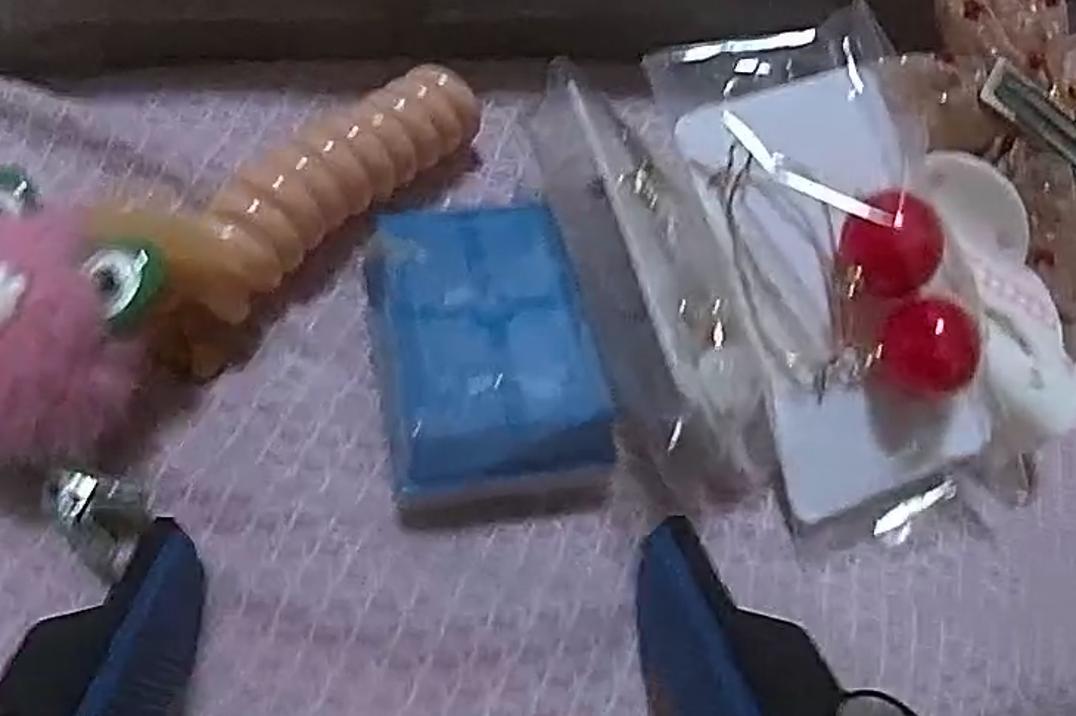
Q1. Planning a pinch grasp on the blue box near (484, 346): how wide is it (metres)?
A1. 0.031 meters

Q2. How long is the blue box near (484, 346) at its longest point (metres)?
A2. 0.044 meters

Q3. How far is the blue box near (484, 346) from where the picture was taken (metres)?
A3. 0.126 meters

